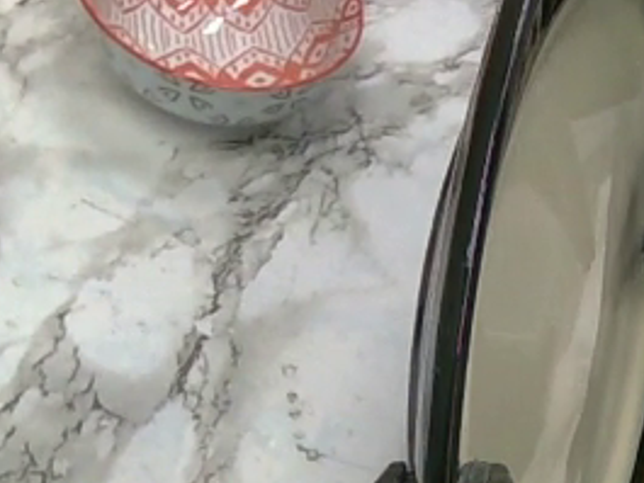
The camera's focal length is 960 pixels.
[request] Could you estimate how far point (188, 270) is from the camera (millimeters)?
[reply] 404 mm
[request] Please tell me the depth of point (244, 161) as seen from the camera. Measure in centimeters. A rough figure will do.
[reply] 45 cm
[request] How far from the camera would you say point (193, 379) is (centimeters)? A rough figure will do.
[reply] 37 cm
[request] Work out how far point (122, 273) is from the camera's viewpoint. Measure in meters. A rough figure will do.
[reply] 0.40 m
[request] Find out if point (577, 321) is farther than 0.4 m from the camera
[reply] no
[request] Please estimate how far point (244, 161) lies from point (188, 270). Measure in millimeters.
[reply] 67 mm
